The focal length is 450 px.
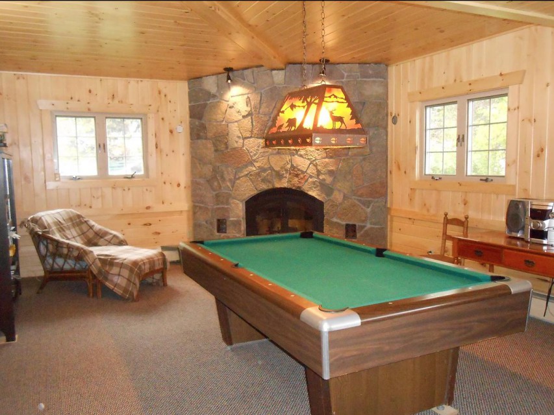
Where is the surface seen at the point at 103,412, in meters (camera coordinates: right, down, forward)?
(-0.98, 1.17, 2.53)

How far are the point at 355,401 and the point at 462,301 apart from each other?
764 mm

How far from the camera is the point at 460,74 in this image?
436cm

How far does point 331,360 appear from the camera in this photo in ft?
5.63

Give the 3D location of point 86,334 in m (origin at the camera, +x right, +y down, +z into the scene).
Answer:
(-1.58, 1.05, 3.69)

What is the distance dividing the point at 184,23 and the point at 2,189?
6.34 feet

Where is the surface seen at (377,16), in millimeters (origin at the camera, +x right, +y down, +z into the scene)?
(773, -1479, 3453)

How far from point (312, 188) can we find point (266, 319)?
338 cm

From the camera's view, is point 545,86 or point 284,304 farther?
point 545,86

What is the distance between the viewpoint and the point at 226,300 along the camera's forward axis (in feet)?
8.53

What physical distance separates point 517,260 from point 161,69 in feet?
13.8

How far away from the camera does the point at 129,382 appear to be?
2865mm

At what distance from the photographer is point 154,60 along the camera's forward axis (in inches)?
189

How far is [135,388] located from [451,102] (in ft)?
12.8

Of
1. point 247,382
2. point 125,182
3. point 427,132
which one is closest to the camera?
point 247,382

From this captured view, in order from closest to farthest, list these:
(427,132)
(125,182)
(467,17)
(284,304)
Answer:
(284,304)
(467,17)
(427,132)
(125,182)

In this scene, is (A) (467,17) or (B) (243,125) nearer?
(A) (467,17)

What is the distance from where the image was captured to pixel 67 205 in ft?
18.2

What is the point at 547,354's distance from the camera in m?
3.17

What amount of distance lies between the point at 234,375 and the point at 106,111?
404 centimetres

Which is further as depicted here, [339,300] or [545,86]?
[545,86]

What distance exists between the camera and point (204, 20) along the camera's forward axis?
3449 millimetres

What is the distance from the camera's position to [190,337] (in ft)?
11.8
